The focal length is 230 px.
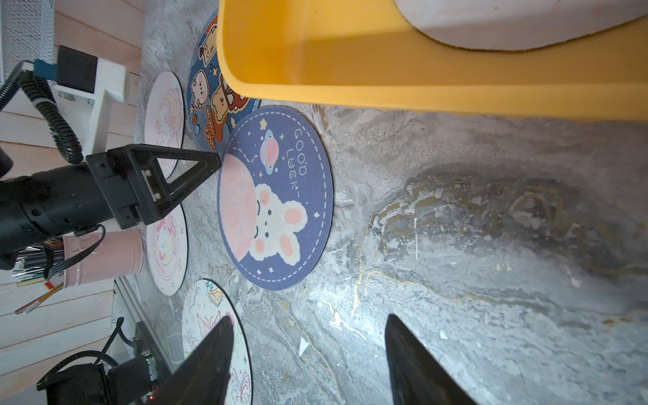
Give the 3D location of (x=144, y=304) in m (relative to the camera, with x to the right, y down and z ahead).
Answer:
(-0.362, 0.211, 0.487)

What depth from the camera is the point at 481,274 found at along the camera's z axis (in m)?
0.132

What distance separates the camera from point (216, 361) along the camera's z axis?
77 millimetres

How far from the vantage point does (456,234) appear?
0.140 meters

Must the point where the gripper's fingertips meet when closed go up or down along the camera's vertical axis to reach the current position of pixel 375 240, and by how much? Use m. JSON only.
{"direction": "up", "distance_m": 0.022}

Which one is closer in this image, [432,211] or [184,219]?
[432,211]

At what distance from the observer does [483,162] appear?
0.132 meters

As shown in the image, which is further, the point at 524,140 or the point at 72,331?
the point at 72,331

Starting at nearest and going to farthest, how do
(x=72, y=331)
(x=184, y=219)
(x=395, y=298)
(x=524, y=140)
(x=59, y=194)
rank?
(x=524, y=140)
(x=395, y=298)
(x=59, y=194)
(x=184, y=219)
(x=72, y=331)

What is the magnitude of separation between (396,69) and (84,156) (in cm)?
26.1

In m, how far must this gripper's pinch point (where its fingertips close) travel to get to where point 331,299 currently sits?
0.107

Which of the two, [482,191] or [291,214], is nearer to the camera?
[482,191]

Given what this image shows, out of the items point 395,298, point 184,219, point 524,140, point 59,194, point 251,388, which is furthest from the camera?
point 184,219

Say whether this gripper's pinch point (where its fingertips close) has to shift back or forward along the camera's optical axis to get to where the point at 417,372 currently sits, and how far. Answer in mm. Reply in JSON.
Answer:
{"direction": "back", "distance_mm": 28}

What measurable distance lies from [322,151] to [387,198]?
0.071 m

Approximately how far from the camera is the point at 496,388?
0.128 meters

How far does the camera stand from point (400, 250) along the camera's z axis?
16.1 cm

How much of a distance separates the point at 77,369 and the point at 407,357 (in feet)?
1.651

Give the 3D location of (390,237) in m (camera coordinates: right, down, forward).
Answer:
(0.056, 0.025, 0.165)

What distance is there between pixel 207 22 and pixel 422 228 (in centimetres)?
38.1

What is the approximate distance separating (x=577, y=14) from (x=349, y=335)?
224 millimetres

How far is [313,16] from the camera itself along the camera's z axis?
0.198m

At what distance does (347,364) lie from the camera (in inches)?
7.38

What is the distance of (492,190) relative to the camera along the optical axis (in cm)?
12.9

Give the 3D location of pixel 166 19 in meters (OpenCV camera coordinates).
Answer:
(-0.270, -0.310, 0.416)

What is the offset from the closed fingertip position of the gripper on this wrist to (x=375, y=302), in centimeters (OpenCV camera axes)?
(4.7, 2.2, 7.7)

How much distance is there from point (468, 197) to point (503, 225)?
0.071 feet
